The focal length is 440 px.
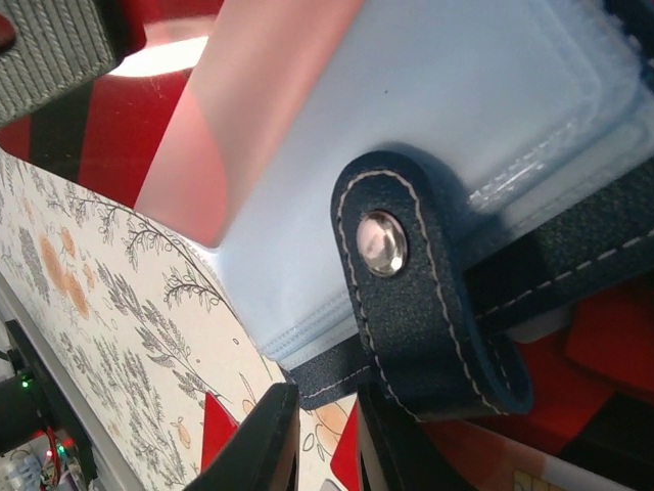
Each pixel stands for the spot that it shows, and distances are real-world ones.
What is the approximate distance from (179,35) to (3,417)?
0.444 metres

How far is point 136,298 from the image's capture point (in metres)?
0.190

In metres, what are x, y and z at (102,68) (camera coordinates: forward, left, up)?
(0.075, 0.039, 0.031)

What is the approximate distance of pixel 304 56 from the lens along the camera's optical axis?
0.243ft

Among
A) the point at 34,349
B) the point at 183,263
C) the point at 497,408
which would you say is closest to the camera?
the point at 497,408

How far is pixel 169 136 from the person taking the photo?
86 millimetres

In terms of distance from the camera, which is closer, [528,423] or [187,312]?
[528,423]

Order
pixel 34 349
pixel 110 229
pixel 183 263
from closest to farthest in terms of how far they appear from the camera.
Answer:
1. pixel 183 263
2. pixel 110 229
3. pixel 34 349

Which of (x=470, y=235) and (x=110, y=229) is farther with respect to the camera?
(x=110, y=229)

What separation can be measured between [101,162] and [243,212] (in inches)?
1.24

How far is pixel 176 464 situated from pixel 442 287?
0.215 metres

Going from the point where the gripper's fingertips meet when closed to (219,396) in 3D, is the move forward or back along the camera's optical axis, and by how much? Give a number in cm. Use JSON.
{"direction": "forward", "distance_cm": 6.4}

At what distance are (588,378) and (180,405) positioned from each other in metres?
0.170

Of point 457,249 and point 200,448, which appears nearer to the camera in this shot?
point 457,249

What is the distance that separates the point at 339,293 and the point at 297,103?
0.036 metres

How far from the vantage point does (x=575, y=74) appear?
0.049 meters

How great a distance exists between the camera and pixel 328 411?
113mm

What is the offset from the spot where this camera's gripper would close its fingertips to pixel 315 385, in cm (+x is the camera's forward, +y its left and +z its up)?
(0.3, 0.4, 0.3)

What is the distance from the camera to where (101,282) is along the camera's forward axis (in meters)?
0.219

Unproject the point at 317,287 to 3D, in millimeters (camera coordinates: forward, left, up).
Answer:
(89, 2, -9)

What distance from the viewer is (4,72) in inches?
2.91

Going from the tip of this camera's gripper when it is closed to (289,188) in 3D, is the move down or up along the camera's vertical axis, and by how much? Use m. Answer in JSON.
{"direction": "up", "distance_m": 0.046}

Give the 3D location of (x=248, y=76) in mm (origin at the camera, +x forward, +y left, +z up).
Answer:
(79, 14, 30)

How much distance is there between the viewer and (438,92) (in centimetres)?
6.1

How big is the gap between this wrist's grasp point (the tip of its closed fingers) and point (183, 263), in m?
0.079

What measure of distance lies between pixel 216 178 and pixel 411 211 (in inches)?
1.94

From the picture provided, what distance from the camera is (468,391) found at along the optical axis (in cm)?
6.2
